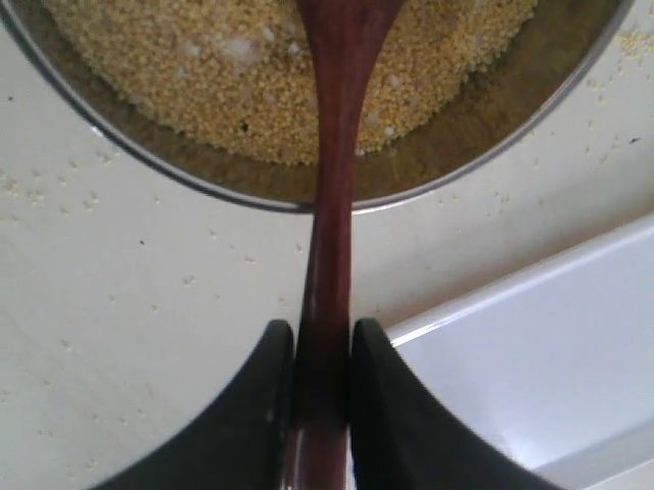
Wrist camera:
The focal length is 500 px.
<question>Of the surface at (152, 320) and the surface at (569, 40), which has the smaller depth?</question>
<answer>The surface at (569, 40)</answer>
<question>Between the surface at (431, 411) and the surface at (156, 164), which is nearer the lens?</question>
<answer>The surface at (431, 411)</answer>
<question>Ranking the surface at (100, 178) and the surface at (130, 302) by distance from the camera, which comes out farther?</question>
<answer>The surface at (130, 302)</answer>
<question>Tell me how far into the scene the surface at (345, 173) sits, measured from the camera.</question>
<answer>11.0cm</answer>
